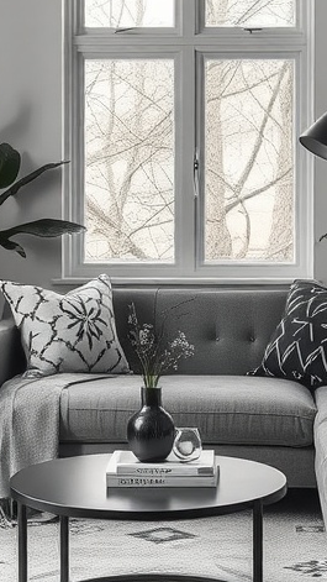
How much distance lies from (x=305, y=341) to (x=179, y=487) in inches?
61.1

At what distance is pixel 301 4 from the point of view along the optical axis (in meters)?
5.41

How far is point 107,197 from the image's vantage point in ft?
18.1

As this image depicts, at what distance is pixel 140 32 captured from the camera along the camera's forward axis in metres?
5.46

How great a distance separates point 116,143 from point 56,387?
4.87 ft

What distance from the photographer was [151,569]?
3.80 metres

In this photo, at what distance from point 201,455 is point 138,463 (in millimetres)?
192

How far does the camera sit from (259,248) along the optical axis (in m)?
5.50

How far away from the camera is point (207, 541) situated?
13.5ft

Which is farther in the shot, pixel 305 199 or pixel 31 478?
pixel 305 199

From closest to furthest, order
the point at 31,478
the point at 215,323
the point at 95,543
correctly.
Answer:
1. the point at 31,478
2. the point at 95,543
3. the point at 215,323

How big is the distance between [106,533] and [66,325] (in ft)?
2.81

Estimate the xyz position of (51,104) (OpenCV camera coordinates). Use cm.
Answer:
(-50, -83, 536)

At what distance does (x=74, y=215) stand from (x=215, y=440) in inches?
62.2

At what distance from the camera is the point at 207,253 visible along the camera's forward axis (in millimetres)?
5523

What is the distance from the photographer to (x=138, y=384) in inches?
176

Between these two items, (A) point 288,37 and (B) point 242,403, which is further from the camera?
(A) point 288,37

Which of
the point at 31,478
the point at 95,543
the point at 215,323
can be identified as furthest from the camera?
the point at 215,323

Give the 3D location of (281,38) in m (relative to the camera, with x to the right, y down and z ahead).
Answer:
(0.53, -1.13, 5.41)

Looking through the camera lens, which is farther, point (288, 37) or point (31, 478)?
point (288, 37)

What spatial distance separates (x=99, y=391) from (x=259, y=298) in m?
0.96

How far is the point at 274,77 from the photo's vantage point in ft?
17.9

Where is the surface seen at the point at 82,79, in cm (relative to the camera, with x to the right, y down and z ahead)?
(-37, -96, 550)
